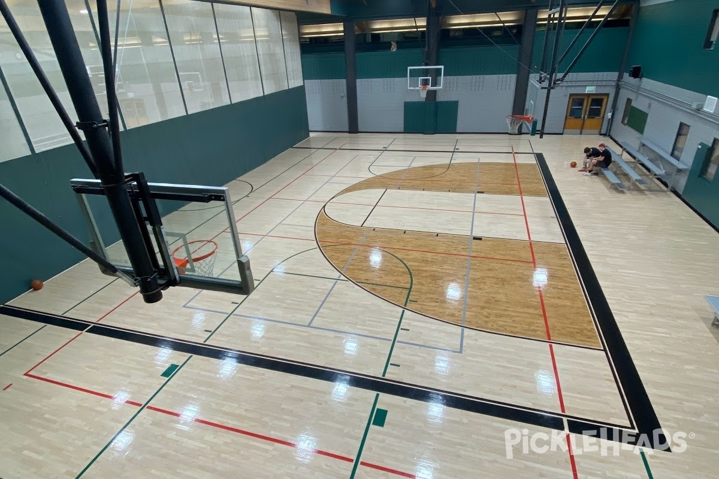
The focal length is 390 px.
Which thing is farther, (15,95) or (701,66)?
(701,66)

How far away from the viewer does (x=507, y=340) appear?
5500mm

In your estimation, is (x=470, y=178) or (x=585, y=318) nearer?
(x=585, y=318)

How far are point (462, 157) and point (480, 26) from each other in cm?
684

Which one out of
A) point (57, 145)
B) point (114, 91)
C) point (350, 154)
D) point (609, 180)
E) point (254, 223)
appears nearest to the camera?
point (114, 91)

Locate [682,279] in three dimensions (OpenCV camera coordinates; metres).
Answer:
(5.58, 0.70, 6.70)

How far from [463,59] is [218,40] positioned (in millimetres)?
10694

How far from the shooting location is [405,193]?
11.2 m

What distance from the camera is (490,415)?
443 centimetres

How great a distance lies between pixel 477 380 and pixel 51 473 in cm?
479

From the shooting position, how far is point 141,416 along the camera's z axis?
4.59 m

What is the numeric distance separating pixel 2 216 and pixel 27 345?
98.1 inches

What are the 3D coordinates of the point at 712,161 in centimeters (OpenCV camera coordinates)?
(816, -179, 897)

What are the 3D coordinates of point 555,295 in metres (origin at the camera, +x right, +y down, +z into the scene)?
(3.25, 0.93, 6.44)

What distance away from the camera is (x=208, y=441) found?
427 cm

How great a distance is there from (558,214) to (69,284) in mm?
10688

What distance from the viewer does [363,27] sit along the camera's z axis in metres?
18.5

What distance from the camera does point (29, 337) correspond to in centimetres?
595

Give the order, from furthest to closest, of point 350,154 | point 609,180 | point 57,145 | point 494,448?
point 350,154 → point 609,180 → point 57,145 → point 494,448

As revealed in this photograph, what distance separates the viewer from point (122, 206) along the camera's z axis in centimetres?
254

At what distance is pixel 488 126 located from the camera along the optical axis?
1814 centimetres

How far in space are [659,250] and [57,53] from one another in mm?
9498

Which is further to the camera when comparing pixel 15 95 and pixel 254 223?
pixel 254 223
